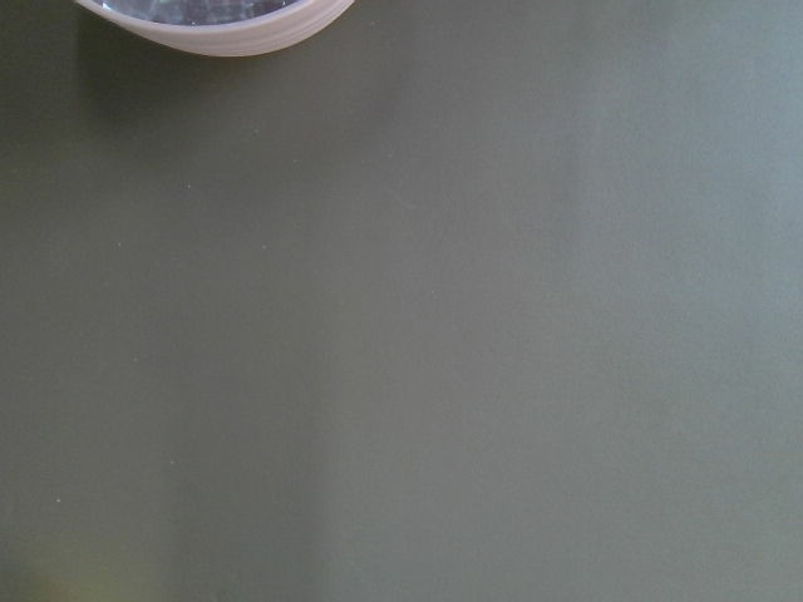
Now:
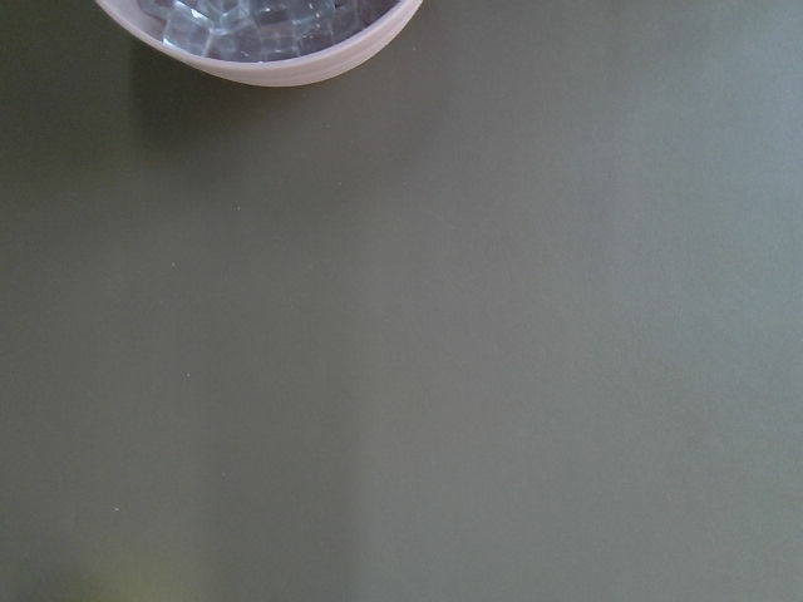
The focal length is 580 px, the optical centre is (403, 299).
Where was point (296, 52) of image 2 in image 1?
[244, 18]
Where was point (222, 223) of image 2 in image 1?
[172, 202]
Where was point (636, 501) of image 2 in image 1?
[599, 485]
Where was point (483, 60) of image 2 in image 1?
[444, 35]
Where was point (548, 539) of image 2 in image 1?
[510, 526]
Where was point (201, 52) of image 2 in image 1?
[143, 18]
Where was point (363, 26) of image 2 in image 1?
out of view
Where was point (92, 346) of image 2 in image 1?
[34, 331]
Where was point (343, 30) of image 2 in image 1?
out of view
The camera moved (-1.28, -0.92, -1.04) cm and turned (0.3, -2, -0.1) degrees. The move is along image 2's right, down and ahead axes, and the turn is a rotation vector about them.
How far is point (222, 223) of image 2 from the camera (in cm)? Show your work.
Match in image 1: (172, 202)
Lens distortion: small
Without the rotation = (172, 202) rotated by (-0.3, 2, 0.1) degrees = (195, 206)
Disparity in x = 195 - 222 = -27 px
Pixels from centre = 195 - 403 = -208 px
Depth = (focal length * move right - pixels from centre * move ahead) / disparity = (580 * (-1.28) - (-208) * (-1.04)) / (-27) = (-742.4 - 216.32) / (-27) = -958.72 / (-27) = 35.5 cm
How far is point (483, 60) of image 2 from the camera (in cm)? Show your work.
Match in image 1: (444, 35)
Lens distortion: small
Without the rotation = (444, 35) rotated by (-0.3, 2, 0.1) degrees = (465, 38)
Disparity in y = 38 - 60 = -22 px
Pixels from centre = 38 - 299 = -261 px
Depth = (focal length * move down - pixels from centre * move ahead) / disparity = (580 * (-0.92) - (-261) * (-1.04)) / (-22) = (-533.6 - 271.44) / (-22) = -805.04 / (-22) = 36.6 cm
